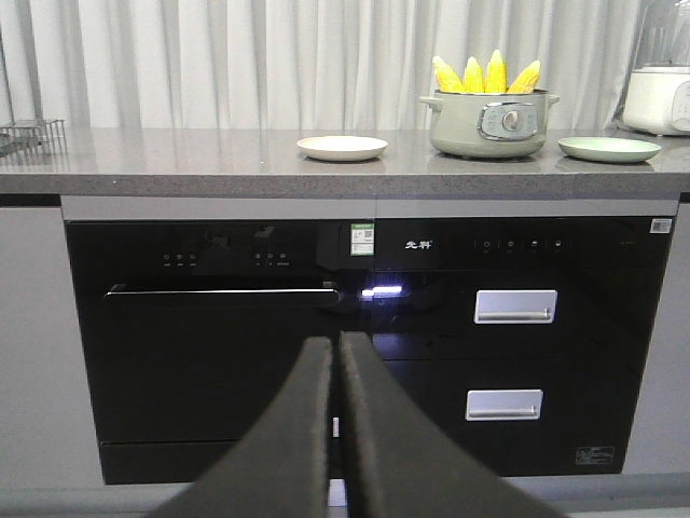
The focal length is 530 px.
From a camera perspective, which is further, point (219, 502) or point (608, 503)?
point (608, 503)

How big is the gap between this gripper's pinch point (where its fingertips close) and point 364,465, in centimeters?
5.1

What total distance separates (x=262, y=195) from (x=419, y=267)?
0.34 meters

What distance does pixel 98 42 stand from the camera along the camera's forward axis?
1.51 m

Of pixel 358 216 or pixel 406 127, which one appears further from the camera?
pixel 406 127

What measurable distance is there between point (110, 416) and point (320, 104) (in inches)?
39.28

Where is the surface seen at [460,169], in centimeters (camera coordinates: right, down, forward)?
(24.8, -12.7, 103.0)

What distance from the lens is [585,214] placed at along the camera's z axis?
1.04 metres

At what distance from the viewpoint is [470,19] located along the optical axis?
1536mm

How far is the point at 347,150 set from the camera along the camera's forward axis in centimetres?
112.2

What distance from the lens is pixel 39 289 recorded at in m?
1.04

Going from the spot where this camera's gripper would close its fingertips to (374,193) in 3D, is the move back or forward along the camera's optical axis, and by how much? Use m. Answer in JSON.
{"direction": "forward", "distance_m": 0.876}

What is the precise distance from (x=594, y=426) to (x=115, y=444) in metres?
1.05

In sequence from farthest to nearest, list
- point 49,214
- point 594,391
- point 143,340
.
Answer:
point 594,391 > point 143,340 > point 49,214

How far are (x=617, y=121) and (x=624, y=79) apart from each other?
0.12 m

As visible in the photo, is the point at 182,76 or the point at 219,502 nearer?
the point at 219,502

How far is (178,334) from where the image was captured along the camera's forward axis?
3.522 feet

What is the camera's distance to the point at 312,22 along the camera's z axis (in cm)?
152.8

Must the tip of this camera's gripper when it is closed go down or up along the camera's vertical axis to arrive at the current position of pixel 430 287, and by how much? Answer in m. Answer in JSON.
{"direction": "down", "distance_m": 0.074}

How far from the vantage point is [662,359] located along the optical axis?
1147 mm

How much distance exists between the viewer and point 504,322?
3.615ft

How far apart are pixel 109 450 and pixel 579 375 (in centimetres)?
102.7

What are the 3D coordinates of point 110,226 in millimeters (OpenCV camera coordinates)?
(-413, -18, 1001)

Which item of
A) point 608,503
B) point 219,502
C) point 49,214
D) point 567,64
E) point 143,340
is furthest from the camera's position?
point 567,64

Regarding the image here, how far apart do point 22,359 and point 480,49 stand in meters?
1.41

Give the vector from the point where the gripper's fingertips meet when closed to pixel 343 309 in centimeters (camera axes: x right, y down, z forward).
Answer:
(2.2, 11.7, 95.3)

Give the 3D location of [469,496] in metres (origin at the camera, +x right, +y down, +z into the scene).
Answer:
(0.016, 0.030, 0.061)
